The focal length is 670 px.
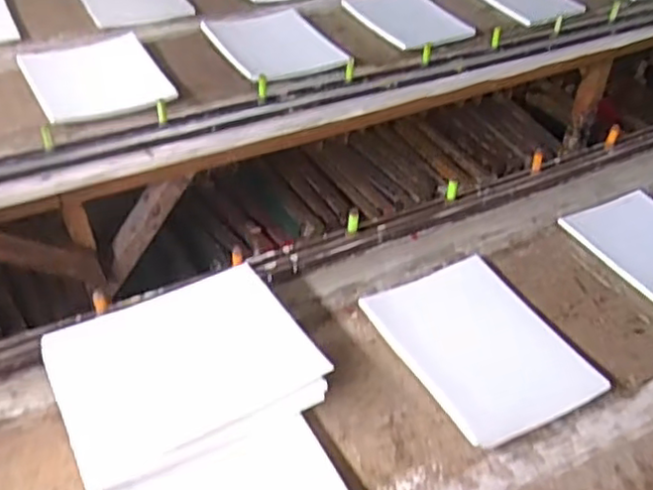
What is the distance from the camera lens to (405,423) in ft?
2.65

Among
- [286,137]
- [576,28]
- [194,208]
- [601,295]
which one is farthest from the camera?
[194,208]

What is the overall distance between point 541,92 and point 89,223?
1406 millimetres

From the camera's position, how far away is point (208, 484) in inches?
28.99

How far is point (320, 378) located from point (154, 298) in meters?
0.25

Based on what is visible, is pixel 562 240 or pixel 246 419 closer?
pixel 246 419

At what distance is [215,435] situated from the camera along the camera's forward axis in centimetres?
77.4

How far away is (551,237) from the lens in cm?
104.3

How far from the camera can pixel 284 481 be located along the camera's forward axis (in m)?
0.73

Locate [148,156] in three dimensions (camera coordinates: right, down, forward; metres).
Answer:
(-0.292, -0.145, 1.127)

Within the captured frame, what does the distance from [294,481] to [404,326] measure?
250mm

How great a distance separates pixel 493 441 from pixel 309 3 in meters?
1.09

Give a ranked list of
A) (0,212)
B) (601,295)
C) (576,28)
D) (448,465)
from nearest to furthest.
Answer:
(448,465)
(601,295)
(0,212)
(576,28)

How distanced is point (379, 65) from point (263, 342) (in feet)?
2.50

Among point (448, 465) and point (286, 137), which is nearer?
point (448, 465)

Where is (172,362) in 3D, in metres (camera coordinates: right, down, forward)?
(-0.187, 0.144, 0.830)

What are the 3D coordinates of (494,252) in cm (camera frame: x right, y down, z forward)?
(25.7, 1.1, 101.8)

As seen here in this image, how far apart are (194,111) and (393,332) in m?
0.59

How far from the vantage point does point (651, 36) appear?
1530mm

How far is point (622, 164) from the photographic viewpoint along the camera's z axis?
1165 mm

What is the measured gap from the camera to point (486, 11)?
1578mm

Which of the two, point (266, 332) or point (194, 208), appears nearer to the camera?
point (266, 332)

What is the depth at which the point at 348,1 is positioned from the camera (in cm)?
153.7
